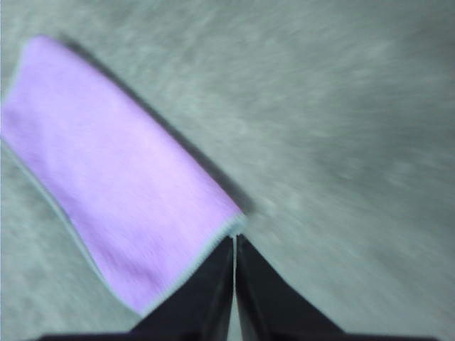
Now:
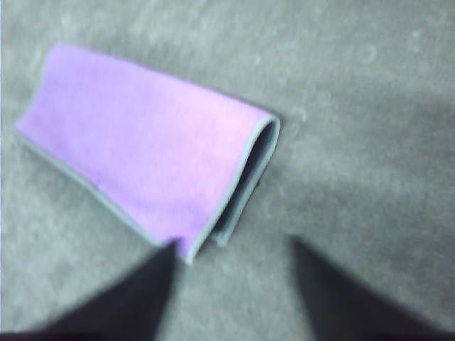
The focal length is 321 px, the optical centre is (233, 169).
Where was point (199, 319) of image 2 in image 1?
out of view
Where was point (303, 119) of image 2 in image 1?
[270, 214]
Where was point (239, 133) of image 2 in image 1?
[204, 222]
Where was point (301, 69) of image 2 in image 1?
[281, 158]
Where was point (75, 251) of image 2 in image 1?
[47, 262]
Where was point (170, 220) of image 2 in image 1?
[131, 280]
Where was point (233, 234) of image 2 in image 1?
hidden
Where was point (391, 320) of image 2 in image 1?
on the gripper
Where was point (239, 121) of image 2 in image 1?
[207, 210]
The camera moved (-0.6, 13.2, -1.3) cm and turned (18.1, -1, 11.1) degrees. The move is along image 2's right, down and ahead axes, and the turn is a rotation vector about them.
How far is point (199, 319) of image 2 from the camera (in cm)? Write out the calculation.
In image 1: out of view, so can't triangulate
Estimated depth ≈ 20.9 cm
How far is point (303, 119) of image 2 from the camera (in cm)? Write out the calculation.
In image 1: (270, 214)
Lens distortion: small
With the camera's turn undone = (270, 214) rotated by (-18.1, 1, -11.1) degrees = (299, 316)
Shift in y = 316 − 119 = 197 px
Pixels from centre = 316 − 169 = 147 px
Depth = (focal length × move down − pixels from centre × move ahead) ÷ shift = (321 × 13.2 − 147 × (-1.3)) ÷ 197 = (4237.2 − (-191.1)) ÷ 197 = 4428.3 ÷ 197 = 22.5 cm
